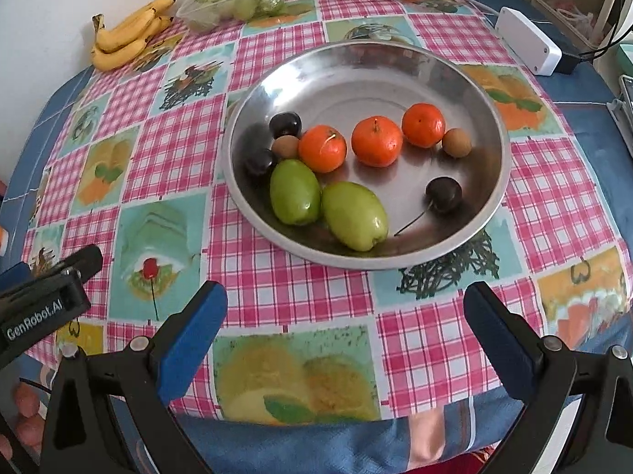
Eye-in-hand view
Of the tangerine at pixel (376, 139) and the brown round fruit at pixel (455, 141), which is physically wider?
the tangerine
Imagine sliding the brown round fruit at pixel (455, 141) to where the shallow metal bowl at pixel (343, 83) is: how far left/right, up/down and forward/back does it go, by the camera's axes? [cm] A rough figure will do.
9cm left, then 7cm up, then 6cm forward
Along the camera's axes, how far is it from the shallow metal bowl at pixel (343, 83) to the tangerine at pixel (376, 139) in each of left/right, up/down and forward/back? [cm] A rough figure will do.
2cm right, then 8cm down, then 7cm back
